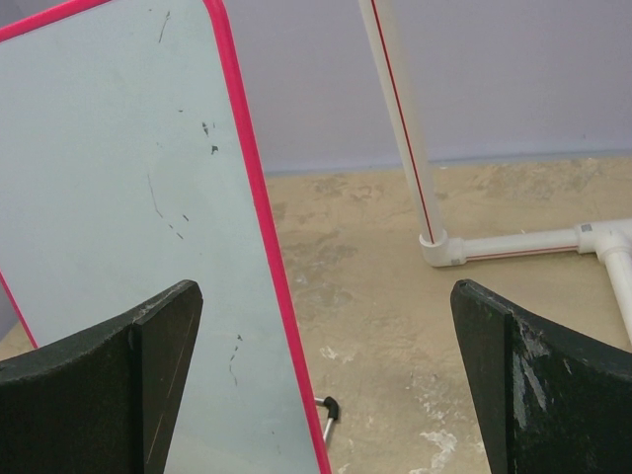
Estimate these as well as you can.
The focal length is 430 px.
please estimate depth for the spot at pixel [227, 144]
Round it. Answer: 0.20 metres
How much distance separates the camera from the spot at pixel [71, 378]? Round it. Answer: 0.08 metres
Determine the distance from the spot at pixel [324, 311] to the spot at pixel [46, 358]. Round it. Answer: 0.48 metres
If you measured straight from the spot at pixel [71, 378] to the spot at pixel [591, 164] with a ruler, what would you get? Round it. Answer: 0.66 metres
